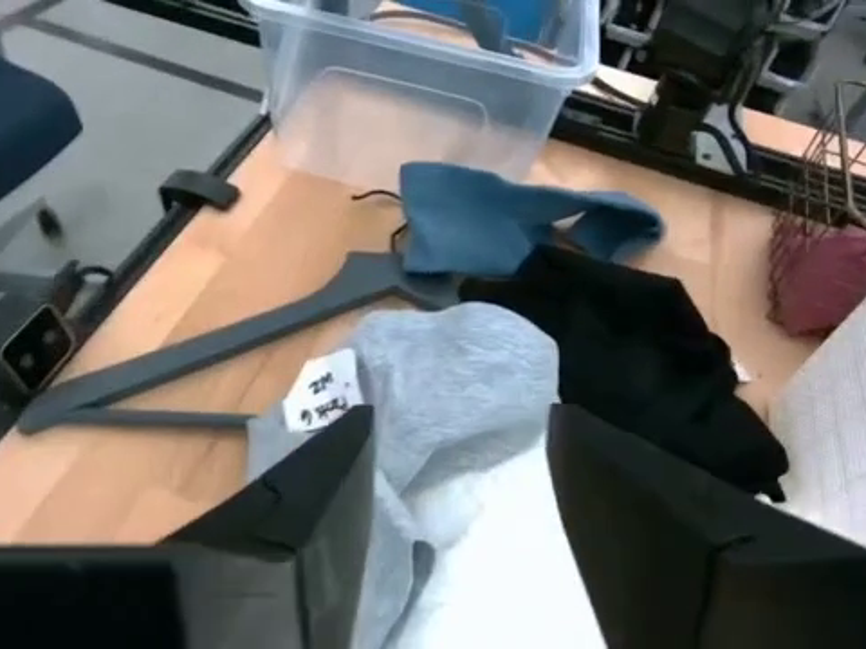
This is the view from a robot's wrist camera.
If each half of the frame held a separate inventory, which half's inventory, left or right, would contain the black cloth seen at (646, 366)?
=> Right
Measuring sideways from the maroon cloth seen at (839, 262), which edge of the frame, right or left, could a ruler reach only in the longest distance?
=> Left
